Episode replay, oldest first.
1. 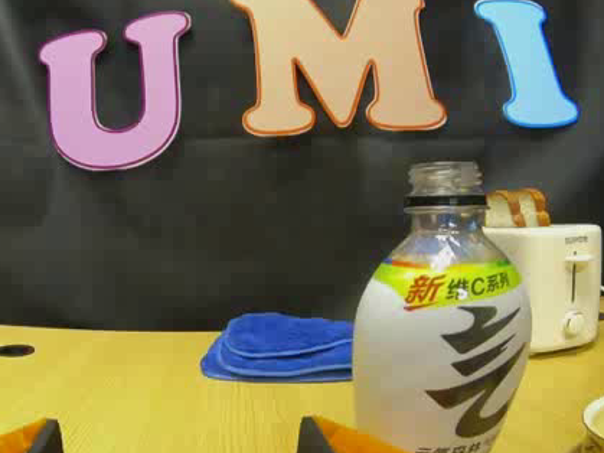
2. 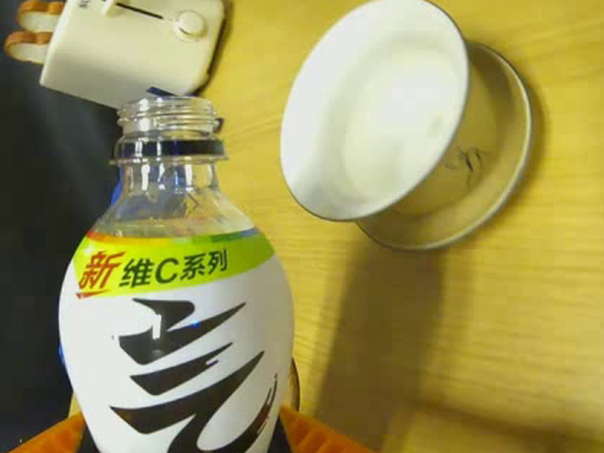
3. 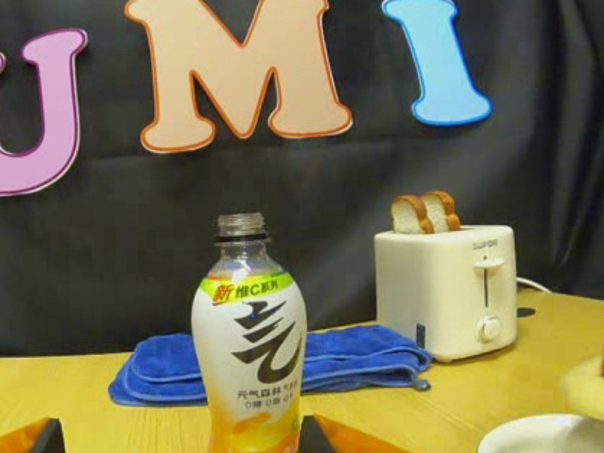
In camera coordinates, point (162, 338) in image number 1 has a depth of 598 millimeters.
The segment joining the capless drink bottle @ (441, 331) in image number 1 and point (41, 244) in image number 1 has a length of 688 millimeters.
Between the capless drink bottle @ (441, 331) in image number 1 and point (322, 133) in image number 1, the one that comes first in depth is the capless drink bottle @ (441, 331) in image number 1.
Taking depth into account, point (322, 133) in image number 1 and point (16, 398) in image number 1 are 595 millimeters apart.
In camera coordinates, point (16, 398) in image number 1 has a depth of 326 millimeters.
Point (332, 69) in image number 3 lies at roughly 756 millimeters from the camera.
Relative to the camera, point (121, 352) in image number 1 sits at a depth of 511 millimeters.
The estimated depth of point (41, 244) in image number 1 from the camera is 653 millimeters.
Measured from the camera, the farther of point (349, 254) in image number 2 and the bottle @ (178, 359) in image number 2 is point (349, 254) in image number 2.
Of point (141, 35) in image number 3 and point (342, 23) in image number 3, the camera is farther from point (342, 23) in image number 3.
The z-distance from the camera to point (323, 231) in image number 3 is 740 millimeters.
